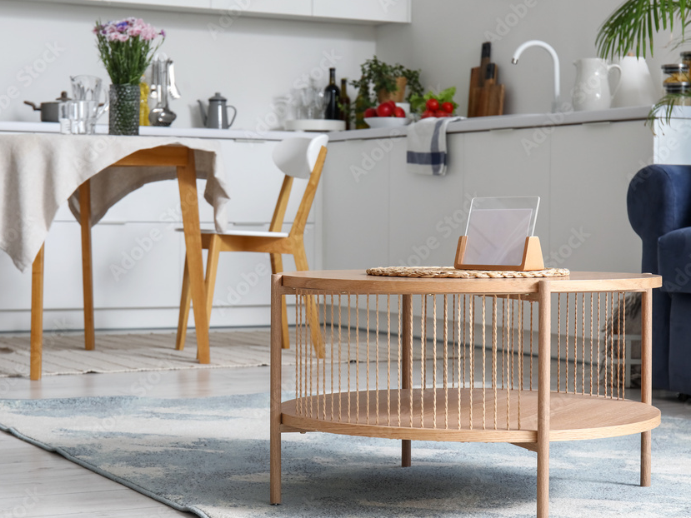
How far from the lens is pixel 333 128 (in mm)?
5754

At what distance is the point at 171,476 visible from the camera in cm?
212

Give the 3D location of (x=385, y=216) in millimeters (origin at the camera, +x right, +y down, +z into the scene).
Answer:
(188, -198, 5166)

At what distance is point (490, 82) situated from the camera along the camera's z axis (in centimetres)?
523

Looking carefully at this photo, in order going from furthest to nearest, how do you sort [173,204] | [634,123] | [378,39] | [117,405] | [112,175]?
[378,39] → [173,204] → [112,175] → [634,123] → [117,405]

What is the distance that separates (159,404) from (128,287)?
2.25 m

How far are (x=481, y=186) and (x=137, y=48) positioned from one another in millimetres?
1472

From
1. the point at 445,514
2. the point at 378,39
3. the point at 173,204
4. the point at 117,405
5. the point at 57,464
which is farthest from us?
the point at 378,39

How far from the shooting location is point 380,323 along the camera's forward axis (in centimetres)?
529

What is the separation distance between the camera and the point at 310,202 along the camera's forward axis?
4.25 metres

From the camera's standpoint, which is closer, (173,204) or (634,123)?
(634,123)

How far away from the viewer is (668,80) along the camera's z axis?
3776mm

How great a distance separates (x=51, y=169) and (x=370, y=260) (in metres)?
2.12

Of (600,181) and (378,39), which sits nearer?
(600,181)

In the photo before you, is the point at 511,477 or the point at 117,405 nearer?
the point at 511,477

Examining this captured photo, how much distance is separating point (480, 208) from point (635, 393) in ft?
4.80

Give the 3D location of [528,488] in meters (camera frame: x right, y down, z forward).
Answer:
(0.35, 0.43, 2.07)

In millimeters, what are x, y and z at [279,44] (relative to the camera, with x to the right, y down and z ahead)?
(-359, -1170, 5990)

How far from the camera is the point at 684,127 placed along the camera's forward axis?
3.58 metres

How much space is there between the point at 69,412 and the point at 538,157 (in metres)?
2.10

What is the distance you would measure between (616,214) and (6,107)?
3.10m

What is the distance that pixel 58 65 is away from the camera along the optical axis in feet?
18.0

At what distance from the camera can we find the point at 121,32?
4017 millimetres
